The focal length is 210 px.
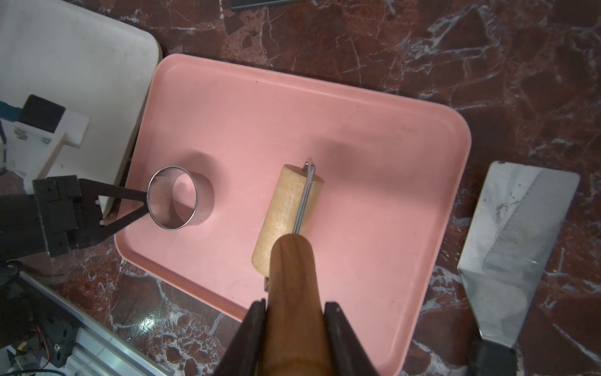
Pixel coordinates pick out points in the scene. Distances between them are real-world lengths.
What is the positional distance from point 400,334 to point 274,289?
0.654 feet

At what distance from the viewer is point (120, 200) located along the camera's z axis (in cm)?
31.2

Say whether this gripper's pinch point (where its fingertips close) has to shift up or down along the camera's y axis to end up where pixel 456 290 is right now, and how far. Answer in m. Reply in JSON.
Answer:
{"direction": "down", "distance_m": 0.042}

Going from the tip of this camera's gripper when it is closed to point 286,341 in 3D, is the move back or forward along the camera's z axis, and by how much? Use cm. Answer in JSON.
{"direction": "back", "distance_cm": 3.3}

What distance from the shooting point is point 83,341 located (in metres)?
0.320

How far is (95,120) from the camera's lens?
323 mm

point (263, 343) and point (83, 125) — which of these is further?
point (83, 125)

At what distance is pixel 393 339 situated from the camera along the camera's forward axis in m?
0.216

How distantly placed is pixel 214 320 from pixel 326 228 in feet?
0.595

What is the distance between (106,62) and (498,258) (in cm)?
54.5

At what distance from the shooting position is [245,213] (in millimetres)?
259

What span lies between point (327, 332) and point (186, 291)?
25.4 centimetres

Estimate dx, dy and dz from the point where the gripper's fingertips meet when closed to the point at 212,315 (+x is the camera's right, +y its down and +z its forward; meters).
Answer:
(-0.104, 0.099, 0.174)

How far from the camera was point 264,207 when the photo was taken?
0.830 ft

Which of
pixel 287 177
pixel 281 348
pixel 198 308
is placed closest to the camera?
pixel 281 348

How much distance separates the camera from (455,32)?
213mm

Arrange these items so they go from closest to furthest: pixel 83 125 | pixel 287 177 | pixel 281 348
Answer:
pixel 281 348, pixel 287 177, pixel 83 125

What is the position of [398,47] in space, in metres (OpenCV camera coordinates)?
(0.113, -0.141, 0.225)

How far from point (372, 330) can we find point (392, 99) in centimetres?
22.4

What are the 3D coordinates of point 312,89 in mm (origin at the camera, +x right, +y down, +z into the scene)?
(22, -107, 241)

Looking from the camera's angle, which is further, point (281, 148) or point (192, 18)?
point (192, 18)

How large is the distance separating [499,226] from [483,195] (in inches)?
1.16

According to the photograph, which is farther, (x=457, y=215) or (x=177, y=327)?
(x=177, y=327)

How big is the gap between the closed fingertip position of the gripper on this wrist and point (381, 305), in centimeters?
16.6

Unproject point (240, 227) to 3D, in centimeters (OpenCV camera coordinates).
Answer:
(-6.5, 4.3, 26.0)

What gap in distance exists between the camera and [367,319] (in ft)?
0.730

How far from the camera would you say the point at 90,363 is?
1.031 feet
